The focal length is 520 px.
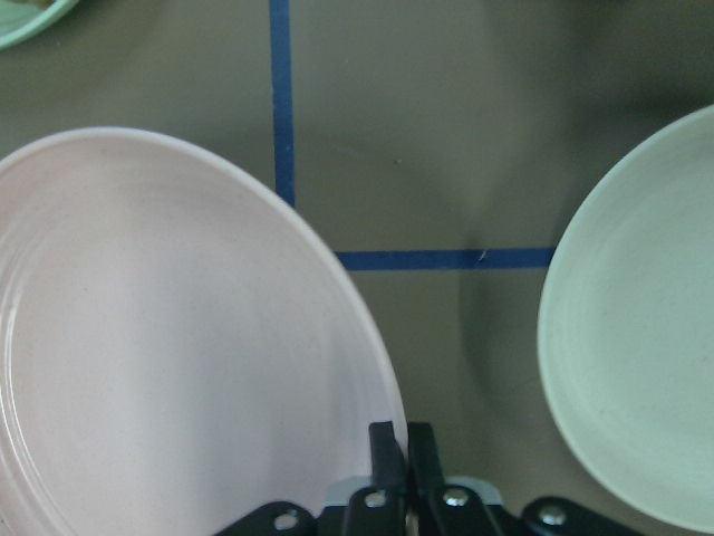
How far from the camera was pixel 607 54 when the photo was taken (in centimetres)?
24.7

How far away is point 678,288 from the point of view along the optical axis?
0.254m

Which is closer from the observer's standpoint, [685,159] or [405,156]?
[685,159]

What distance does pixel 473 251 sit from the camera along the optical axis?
0.272 meters

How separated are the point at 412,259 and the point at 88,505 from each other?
0.602 feet

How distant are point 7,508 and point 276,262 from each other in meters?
0.156

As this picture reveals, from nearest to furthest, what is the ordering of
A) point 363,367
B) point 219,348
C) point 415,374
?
point 363,367, point 219,348, point 415,374

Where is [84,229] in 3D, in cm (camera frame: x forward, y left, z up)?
(20.2, 10.9, 1.5)

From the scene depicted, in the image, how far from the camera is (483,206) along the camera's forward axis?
0.267 meters

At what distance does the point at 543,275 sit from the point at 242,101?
179 mm

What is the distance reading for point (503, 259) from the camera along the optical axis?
271 mm

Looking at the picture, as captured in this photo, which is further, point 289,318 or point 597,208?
point 597,208

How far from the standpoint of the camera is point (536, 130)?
0.258 meters

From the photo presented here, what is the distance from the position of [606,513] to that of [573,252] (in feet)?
0.515

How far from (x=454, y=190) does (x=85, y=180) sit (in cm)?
16.7

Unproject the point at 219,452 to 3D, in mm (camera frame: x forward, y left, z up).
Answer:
(207, 58, -74)

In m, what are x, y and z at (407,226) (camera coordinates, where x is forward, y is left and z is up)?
(0.272, -0.022, 0.021)

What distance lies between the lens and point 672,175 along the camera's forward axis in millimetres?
232

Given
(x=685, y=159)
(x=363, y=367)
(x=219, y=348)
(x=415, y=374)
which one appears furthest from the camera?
(x=415, y=374)

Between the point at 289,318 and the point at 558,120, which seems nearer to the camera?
the point at 289,318

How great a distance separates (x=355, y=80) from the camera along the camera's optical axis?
0.261 meters

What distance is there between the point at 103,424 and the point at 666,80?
298 mm

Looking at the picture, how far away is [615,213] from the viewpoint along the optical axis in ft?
0.775
